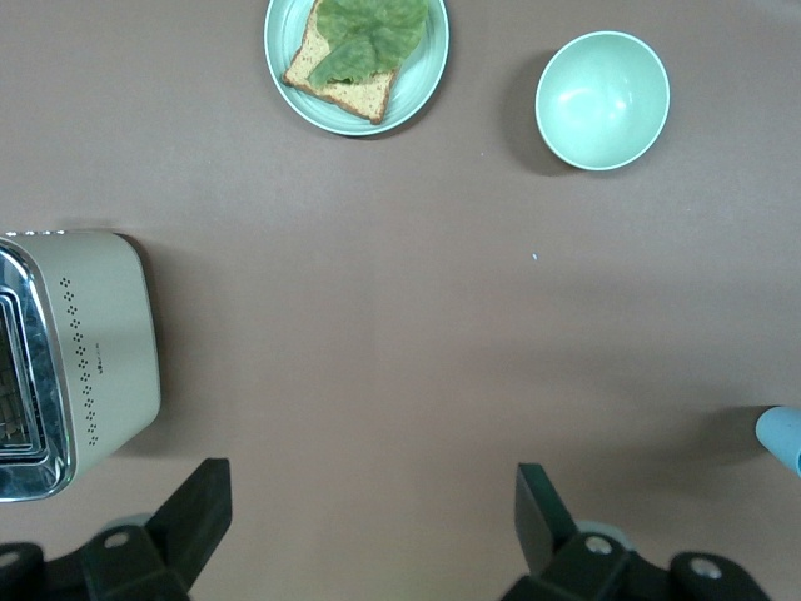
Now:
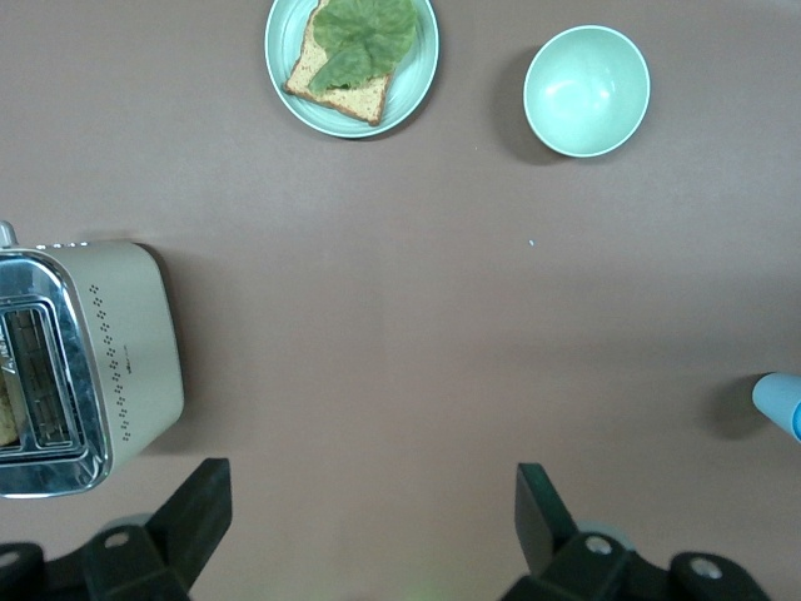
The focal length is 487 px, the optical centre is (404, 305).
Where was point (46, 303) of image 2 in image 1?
[11, 296]
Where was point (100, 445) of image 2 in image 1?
[63, 449]
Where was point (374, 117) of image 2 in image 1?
[376, 115]
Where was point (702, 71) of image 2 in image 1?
[724, 87]
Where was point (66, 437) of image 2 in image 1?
[27, 439]
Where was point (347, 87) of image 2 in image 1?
[349, 81]
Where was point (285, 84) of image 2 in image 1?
[284, 75]
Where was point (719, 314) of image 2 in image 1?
[725, 342]
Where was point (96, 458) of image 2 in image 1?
[59, 463]
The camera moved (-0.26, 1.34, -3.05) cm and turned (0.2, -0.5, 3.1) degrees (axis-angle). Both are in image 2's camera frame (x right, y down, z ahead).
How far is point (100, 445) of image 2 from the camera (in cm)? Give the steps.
Match in image 1: (63, 449)
Lens distortion: small
Corrected for the turn = (63, 449) rotated by (-0.2, 0.5, -3.1) degrees = (77, 468)
Shift in x = 77 − 100 = -23 px
Pixels from centre = 77 − 404 = -327 px
Depth = (focal length × move right − pixels from centre × move ahead) / shift = (487 × (-0.26) − (-327) × (-3.05)) / (-23) = (-126.62 − 997.35) / (-23) = -1123.97 / (-23) = 48.9 cm
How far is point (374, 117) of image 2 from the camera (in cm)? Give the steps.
Match in image 1: (376, 115)
Lens distortion: small
Corrected for the turn = (376, 115) rotated by (-0.2, 0.5, -3.1) degrees = (370, 119)
Shift in x = 370 − 374 = -4 px, too small to triangulate
Depth by eye ≈ 56.1 cm
